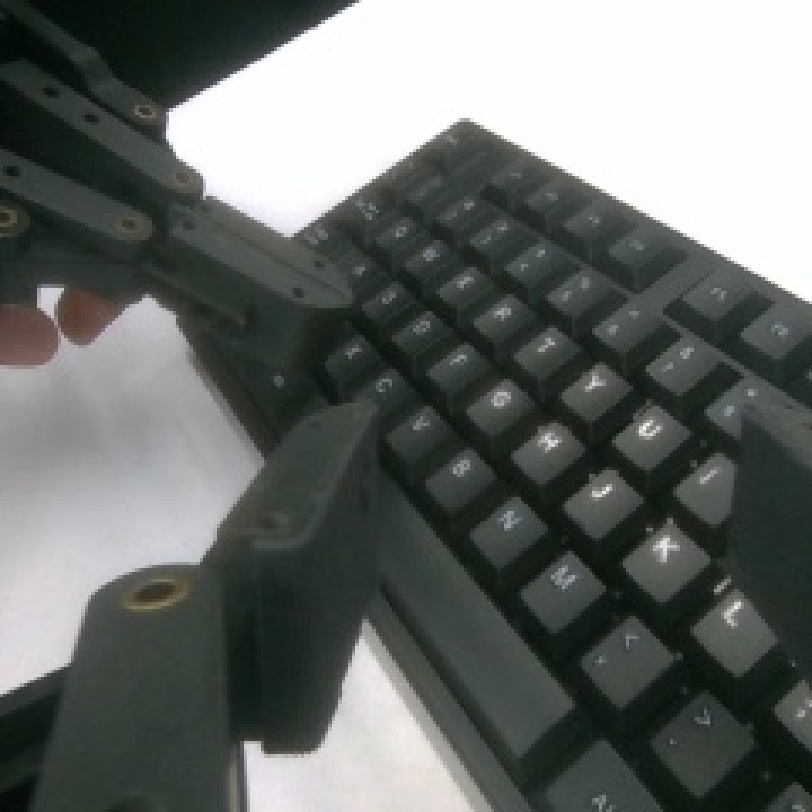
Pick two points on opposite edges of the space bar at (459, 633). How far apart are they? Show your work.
Actual span ≈ 1.7 cm
Edges: (430, 654), (496, 607)
Apparent span = √((496 - 430)² + (654 - 607)²) = 81 px
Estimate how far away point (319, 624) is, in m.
0.07
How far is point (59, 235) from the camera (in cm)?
14.9
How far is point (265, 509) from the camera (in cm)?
7.5
